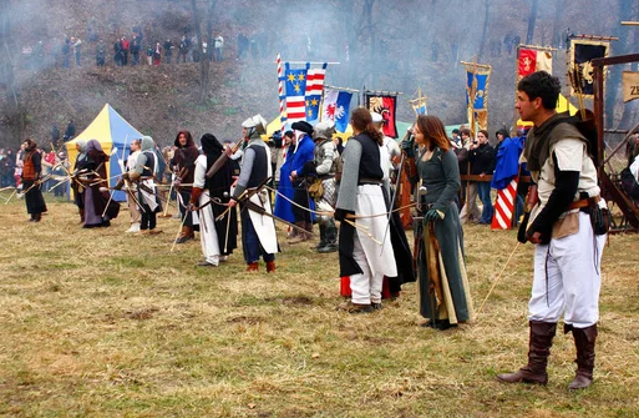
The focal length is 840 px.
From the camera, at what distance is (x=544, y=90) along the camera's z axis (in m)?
4.64

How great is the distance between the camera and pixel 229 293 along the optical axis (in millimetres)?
7990

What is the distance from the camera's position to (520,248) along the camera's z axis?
431 inches

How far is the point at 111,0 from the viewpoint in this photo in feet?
149

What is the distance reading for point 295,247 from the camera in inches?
460

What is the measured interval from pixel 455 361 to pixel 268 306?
2.32 meters

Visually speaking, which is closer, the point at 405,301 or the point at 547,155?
the point at 547,155

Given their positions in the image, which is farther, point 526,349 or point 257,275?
point 257,275

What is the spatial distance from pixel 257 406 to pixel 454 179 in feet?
8.56

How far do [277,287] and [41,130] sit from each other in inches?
1094

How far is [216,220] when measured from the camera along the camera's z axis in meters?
9.88

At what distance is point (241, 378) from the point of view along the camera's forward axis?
505cm

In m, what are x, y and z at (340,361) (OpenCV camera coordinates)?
(0.14, 0.98, 5.40)

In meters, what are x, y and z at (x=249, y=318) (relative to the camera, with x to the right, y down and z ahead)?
(-0.57, 0.89, 6.80)

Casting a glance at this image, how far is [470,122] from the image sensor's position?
17225 mm

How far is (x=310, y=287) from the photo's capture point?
27.4ft

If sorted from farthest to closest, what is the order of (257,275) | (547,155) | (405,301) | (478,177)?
(478,177)
(257,275)
(405,301)
(547,155)

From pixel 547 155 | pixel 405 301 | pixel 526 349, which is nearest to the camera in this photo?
pixel 547 155

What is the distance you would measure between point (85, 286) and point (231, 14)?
39802mm

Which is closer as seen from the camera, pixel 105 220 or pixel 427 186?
pixel 427 186

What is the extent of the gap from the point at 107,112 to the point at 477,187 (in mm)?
9134

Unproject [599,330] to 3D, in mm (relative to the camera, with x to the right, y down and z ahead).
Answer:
(2068, 892, 6240)

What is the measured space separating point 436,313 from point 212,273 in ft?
12.0
